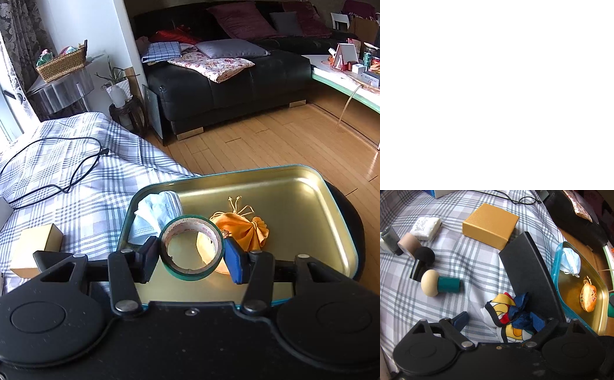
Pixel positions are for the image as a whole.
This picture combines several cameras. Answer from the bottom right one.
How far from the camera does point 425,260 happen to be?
5.41 inches

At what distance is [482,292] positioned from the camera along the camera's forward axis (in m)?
0.167

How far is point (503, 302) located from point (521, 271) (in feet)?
0.175

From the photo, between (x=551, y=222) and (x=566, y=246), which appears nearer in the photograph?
(x=566, y=246)

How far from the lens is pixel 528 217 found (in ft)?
0.846

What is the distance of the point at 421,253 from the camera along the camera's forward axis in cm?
13.3

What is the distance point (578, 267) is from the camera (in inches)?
9.14

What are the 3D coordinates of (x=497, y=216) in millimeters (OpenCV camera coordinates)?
(-4, -135, 180)

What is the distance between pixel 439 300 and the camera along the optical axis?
150mm

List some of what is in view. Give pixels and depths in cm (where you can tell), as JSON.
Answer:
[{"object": "white packet", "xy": [425, 226], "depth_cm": 14.6}, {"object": "black flat case", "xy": [526, 271], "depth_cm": 15.0}, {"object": "beige roll", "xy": [407, 244]}, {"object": "black sponge", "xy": [423, 255], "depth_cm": 13.5}, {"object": "gold box", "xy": [489, 222], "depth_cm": 17.1}, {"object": "teal handle", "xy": [438, 284], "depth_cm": 13.2}]

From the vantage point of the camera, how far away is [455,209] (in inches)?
8.11

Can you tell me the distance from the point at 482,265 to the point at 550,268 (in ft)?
0.526

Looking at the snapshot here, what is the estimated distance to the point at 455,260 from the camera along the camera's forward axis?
16.4 centimetres

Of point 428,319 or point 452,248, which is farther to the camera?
point 452,248

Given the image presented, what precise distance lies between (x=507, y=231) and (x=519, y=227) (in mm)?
86

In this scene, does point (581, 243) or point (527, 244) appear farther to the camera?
point (581, 243)

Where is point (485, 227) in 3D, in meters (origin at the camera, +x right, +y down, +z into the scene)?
(-0.025, -0.100, 0.165)

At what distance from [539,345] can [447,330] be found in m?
0.068
